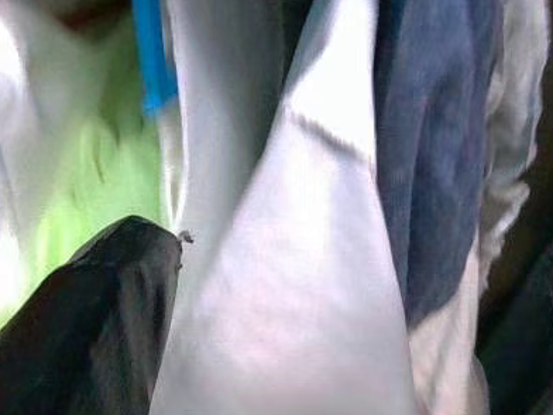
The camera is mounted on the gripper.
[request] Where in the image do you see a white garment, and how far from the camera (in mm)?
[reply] (296, 357), 130mm
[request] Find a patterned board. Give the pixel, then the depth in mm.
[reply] not in frame
